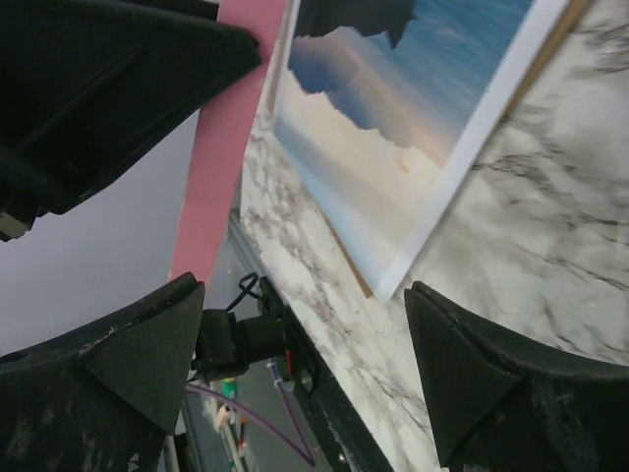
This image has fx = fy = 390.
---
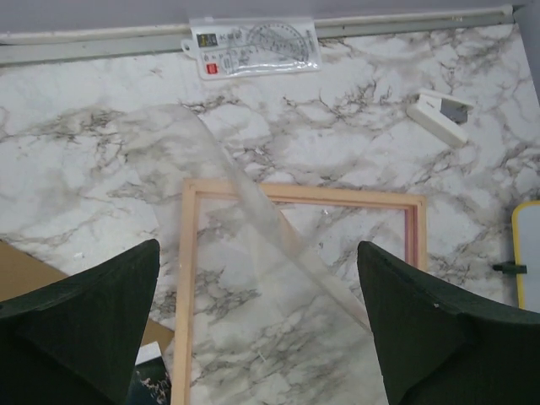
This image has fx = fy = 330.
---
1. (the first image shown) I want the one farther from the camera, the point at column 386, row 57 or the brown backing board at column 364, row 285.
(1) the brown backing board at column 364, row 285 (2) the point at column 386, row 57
(1)
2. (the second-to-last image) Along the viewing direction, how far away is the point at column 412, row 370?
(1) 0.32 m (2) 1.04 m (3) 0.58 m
(1)
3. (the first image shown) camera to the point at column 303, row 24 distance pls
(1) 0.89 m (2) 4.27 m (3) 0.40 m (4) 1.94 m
(3)
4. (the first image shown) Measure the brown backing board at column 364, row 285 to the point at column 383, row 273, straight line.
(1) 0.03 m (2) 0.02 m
(1)
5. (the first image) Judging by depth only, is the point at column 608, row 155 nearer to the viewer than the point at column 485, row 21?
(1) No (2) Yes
(2)
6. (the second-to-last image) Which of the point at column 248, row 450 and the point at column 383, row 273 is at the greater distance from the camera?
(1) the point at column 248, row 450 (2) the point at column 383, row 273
(1)
